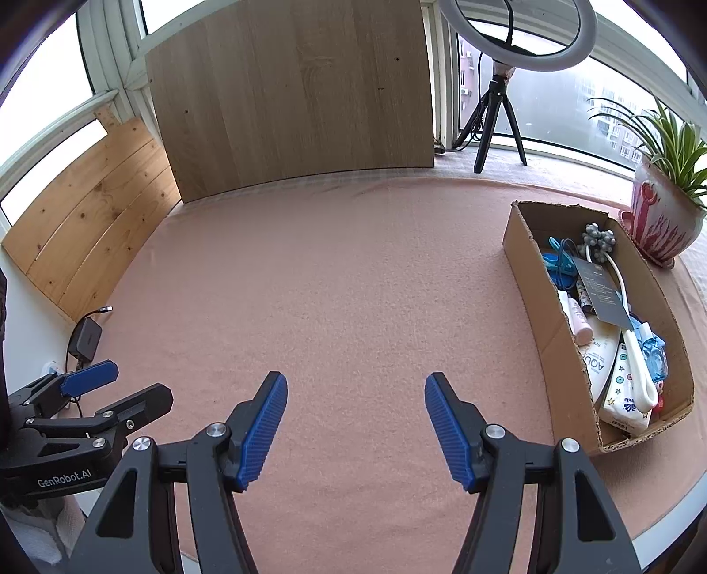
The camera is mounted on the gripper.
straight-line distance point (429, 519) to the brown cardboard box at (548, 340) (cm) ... 16
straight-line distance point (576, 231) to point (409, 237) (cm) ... 22
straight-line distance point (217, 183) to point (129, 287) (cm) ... 27
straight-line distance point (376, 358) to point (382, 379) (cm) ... 2
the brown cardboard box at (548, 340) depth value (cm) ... 18
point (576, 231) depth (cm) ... 24
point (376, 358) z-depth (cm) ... 22
